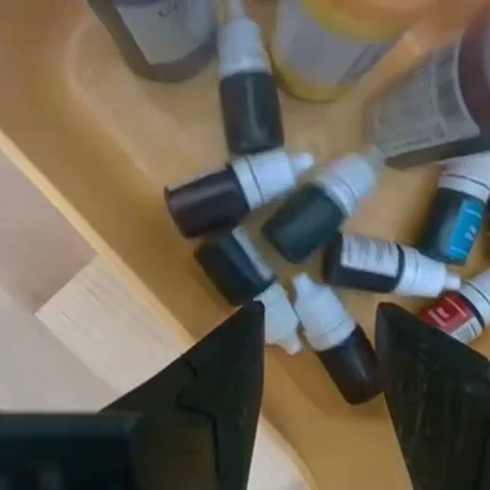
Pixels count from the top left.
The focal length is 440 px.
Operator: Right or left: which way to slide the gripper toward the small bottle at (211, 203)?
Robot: left
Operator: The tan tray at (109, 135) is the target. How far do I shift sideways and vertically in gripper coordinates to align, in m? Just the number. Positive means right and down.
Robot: -0.071, -0.037
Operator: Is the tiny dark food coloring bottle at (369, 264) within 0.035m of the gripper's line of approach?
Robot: yes
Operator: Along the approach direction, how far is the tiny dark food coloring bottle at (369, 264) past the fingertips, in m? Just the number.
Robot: 0.037
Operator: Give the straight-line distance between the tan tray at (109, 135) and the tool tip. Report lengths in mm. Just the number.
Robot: 100
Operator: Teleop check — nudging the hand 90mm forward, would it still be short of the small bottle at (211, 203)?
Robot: no
